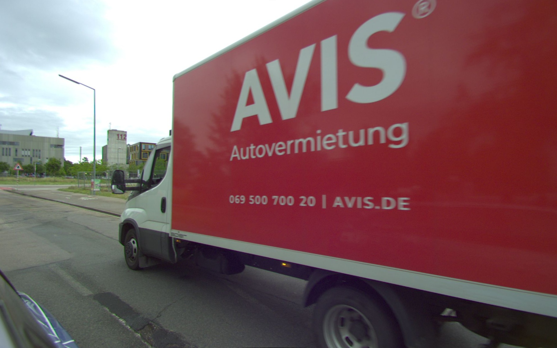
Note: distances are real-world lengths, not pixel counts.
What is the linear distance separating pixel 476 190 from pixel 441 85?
24.9 inches

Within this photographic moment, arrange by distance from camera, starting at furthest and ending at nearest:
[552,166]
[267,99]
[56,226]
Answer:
[56,226] → [267,99] → [552,166]

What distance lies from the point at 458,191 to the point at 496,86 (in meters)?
0.58

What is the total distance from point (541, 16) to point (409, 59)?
0.63m

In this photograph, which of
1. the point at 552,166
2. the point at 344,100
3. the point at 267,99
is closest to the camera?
the point at 552,166

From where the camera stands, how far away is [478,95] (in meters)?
1.61

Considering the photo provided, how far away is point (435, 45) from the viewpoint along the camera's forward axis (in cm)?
177

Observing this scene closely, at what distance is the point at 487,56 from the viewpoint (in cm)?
159

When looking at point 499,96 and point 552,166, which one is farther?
point 499,96

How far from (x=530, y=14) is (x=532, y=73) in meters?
0.30

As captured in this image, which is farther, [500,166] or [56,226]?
[56,226]

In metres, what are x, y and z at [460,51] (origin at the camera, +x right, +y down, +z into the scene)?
(1.08, -0.68, 1.67)

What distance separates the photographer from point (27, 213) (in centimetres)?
1260

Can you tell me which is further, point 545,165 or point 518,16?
point 518,16

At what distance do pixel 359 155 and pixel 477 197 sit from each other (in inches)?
29.6

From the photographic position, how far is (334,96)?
2.23 m

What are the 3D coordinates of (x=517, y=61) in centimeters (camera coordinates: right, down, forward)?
(126, -57, 150)

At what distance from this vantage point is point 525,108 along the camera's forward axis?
1465mm

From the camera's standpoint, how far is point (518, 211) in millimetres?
1458

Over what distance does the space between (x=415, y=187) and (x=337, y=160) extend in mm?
600

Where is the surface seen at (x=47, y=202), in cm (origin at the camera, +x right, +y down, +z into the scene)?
(-1392, 174, 1777)

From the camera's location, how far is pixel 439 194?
5.59 feet

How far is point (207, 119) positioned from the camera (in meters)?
3.61
